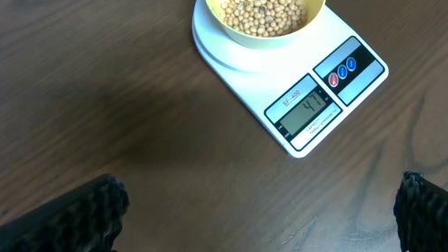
From where the picture was taken, the scale at (333,83) is about three hundred fifteen millimetres away.
In the photo, the scale at (333,83) is found to the right of the gripper.
